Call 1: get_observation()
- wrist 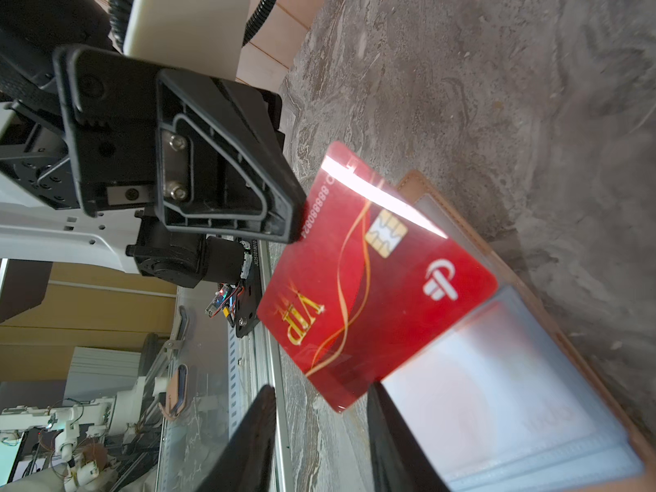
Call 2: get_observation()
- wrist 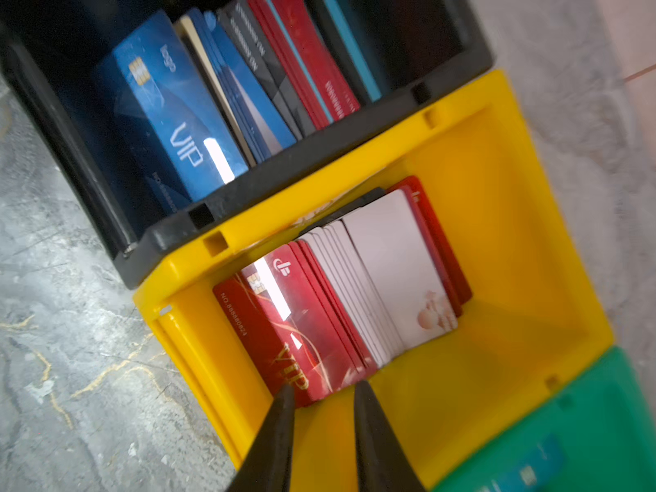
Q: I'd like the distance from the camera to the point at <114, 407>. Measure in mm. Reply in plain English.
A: I'd say 161mm.
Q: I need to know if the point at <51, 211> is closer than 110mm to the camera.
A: no
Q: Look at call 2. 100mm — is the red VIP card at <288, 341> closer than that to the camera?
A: no
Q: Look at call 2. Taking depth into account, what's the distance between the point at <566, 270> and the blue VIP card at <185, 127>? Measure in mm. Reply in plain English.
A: Close to 187mm.
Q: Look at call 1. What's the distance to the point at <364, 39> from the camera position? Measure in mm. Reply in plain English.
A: It's roughly 298mm from the lens.
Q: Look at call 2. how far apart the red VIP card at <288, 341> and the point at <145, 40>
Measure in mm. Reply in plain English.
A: Around 169mm.
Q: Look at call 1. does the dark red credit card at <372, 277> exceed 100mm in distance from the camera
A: no
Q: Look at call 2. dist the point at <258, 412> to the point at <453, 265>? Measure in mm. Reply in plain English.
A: roughly 139mm
